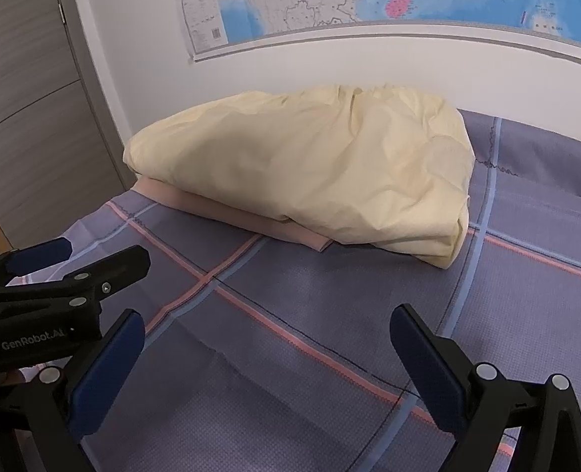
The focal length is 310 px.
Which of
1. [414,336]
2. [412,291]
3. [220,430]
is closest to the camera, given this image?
[414,336]

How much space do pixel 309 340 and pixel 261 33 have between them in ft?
1.58

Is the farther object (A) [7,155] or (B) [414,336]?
(A) [7,155]

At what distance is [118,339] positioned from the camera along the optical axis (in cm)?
8.1

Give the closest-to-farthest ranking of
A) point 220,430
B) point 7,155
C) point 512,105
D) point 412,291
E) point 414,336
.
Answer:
point 414,336 < point 220,430 < point 412,291 < point 512,105 < point 7,155

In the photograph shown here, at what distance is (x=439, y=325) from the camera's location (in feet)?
0.54

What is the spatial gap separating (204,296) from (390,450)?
0.527ft

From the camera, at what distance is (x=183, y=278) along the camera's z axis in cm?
23.3

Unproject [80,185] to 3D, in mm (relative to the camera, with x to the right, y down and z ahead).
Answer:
(-954, -224, 1150)

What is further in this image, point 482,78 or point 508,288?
point 482,78

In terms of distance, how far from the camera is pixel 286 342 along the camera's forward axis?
17.6 cm

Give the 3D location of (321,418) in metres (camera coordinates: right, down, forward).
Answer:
(0.017, 0.092, 0.135)

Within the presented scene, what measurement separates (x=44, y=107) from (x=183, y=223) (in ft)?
4.02

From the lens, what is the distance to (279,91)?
0.50m

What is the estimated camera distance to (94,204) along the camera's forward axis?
1233mm

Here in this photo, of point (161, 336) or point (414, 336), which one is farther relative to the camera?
point (161, 336)

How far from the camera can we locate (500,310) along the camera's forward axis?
16.1 cm

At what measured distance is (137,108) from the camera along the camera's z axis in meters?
0.96

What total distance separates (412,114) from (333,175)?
143mm

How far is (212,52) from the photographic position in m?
0.54

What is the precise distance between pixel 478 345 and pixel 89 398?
0.19 metres

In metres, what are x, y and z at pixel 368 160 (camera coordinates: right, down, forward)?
(0.056, -0.053, 0.210)

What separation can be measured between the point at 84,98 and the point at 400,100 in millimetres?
1339
